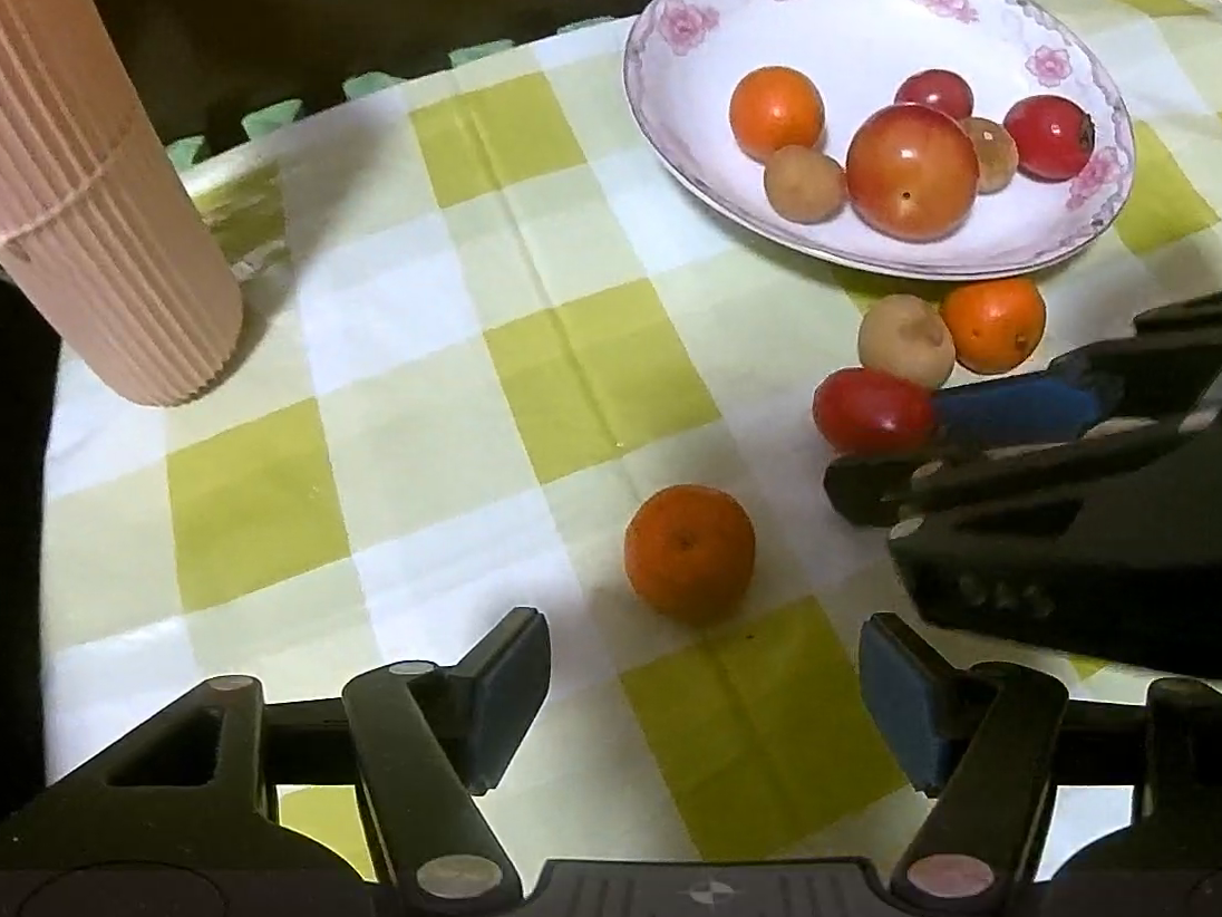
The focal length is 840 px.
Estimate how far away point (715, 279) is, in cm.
26.8
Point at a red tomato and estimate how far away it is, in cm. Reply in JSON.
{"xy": [875, 409], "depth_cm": 21.8}
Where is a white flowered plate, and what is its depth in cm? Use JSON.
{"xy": [1048, 64], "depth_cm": 29.5}
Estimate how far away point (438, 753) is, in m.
0.08
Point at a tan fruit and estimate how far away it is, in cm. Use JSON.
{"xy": [905, 339], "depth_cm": 23.3}
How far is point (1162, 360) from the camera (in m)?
0.18
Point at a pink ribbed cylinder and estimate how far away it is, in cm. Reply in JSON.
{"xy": [34, 131], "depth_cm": 13.5}
